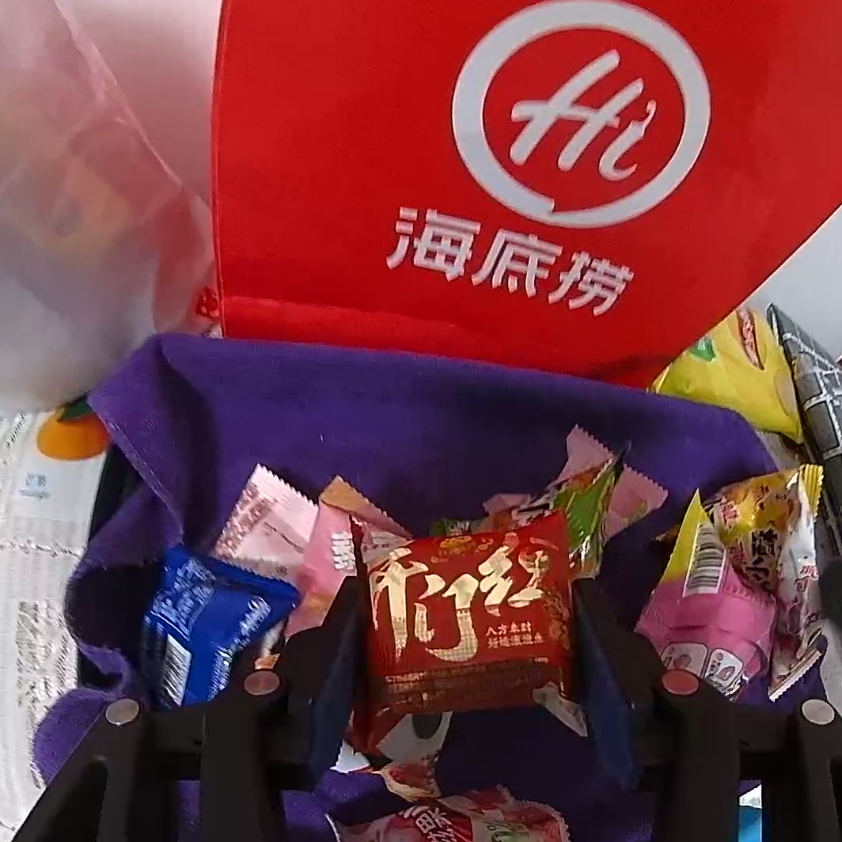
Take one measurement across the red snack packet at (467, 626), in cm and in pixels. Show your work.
True span ≈ 4.5 cm
Edge pixels: (366, 649), (572, 603)
Apparent span = √((572 - 366)² + (649 - 603)²) = 211 px
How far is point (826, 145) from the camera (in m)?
0.110
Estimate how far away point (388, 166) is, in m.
0.131
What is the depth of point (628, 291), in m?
0.184
